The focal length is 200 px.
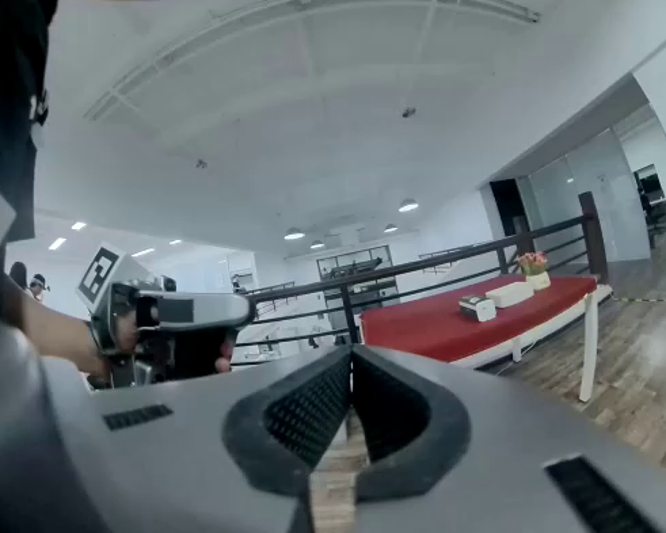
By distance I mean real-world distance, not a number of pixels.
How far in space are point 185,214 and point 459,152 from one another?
20.991 feet

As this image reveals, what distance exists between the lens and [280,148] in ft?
11.208

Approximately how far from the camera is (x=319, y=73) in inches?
82.87

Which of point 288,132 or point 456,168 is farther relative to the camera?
point 456,168

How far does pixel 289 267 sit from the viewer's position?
7.220 metres

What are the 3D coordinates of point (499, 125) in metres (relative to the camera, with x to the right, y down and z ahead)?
(2.693, -2.256, 2.238)

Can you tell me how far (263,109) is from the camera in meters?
2.526

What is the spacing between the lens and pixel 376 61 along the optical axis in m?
1.959

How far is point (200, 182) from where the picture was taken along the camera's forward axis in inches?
143.97

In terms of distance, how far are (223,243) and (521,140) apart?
23.000 feet

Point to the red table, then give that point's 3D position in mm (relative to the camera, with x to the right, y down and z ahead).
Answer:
(457, 328), at (500, 264, 737)

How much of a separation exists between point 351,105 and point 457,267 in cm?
313.7

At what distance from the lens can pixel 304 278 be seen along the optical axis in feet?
23.426

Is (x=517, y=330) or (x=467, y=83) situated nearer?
(x=517, y=330)

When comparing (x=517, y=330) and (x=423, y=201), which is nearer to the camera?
(x=517, y=330)

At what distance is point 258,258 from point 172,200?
10.557ft

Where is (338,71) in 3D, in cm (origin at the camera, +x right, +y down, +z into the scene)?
(1.9, -265.4, 209.1)

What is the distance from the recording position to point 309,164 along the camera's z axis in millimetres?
4002
